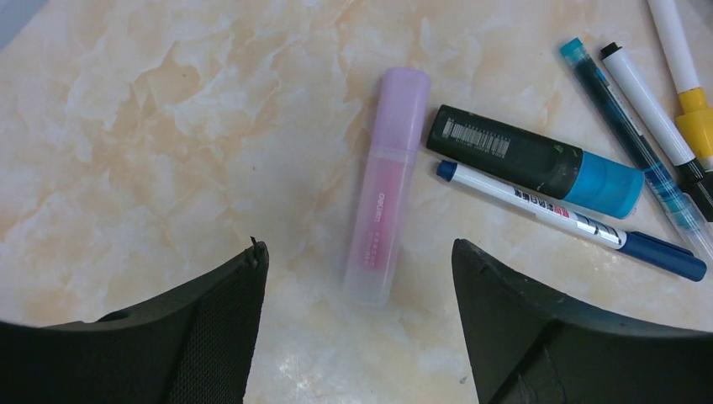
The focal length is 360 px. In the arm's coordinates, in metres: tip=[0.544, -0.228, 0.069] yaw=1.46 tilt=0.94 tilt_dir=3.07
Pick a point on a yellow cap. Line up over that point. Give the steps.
Yellow cap: pixel (694, 122)
Spot straight below the gripper: (366, 245)
Gap right in the picture ≈ 0.164 m
Gap up in the picture ≈ 0.062 m
Picture right, in the arm's axes = (cos(yaw), sin(yaw)) = (cos(1.46), sin(1.46)) = (0.111, 0.994)
Picture up, in the arm's axes = (-sin(yaw), cos(yaw)) = (-0.994, 0.111)
Move = gap right × picture right + gap up × picture up = 0.164 × (0.111, 0.994) + 0.062 × (-0.994, 0.111) = (-0.043, 0.170) m
Target = tip + move = (0.544, -0.228) + (-0.043, 0.170) = (0.501, -0.058) m
Length of the move = √((-0.043)² + 0.170²) = 0.175 m
Already lined up (within 0.02 m)? 0.175 ≥ 0.02, so no
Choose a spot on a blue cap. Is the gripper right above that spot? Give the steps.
Blue cap: pixel (607, 187)
Spot straight below the gripper: (366, 245)
Gap right in the picture ≈ 0.117 m
Gap up in the picture ≈ 0.028 m
Picture right, in the arm's axes = (cos(yaw), sin(yaw)) = (cos(1.46), sin(1.46)) = (0.111, 0.994)
Picture up, in the arm's axes = (-sin(yaw), cos(yaw)) = (-0.994, 0.111)
Move = gap right × picture right + gap up × picture up = 0.117 × (0.111, 0.994) + 0.028 × (-0.994, 0.111) = (-0.015, 0.119) m
Target = tip + move = (0.544, -0.228) + (-0.015, 0.119) = (0.529, -0.109) m
Length of the move = √((-0.015)² + 0.119²) = 0.120 m
Lined up (within 0.02 m)? 0.120 ≥ 0.02, so no
